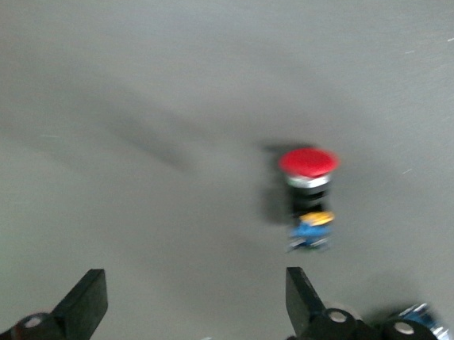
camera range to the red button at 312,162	22.0 cm.
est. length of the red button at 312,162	4.2 cm.
